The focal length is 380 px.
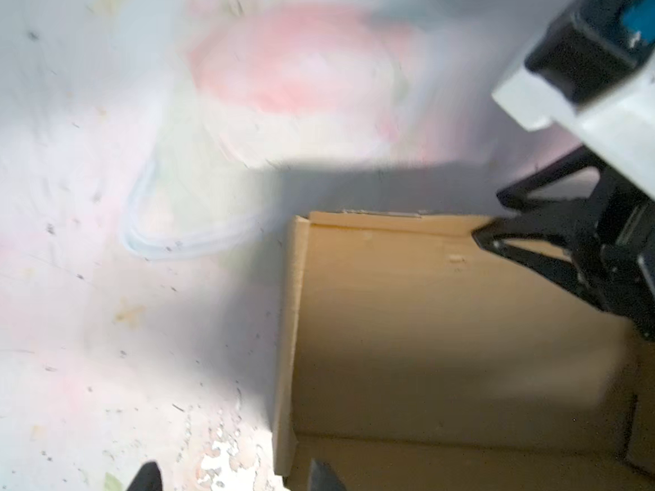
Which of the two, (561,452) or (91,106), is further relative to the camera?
(561,452)

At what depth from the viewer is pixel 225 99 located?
0.28 metres

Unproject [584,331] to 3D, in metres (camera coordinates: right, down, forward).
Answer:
(0.184, 0.061, 0.341)

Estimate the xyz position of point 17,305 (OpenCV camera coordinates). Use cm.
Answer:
(-23.9, 4.3, 24.3)

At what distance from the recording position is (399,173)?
1.028 feet

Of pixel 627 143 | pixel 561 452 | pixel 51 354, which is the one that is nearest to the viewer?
pixel 627 143

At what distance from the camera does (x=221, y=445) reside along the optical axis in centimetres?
28.4

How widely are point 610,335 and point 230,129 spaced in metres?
0.32

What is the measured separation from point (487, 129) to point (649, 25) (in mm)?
142

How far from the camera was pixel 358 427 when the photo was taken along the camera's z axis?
30.3 cm

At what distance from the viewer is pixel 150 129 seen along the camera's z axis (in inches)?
10.49

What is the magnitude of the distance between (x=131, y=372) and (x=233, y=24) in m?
0.26

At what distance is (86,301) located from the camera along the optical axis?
256 mm

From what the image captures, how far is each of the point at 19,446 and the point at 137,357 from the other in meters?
0.12

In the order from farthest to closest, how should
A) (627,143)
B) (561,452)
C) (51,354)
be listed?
(561,452) → (51,354) → (627,143)

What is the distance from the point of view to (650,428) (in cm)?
33.6

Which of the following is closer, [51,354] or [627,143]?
[627,143]

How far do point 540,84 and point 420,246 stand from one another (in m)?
0.13

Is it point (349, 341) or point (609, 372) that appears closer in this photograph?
point (349, 341)

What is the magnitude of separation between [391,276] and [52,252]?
262 millimetres

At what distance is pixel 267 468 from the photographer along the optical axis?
0.959 feet

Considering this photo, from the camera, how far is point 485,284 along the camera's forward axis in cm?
32.3

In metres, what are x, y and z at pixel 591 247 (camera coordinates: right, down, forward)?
(0.120, 0.001, 0.219)
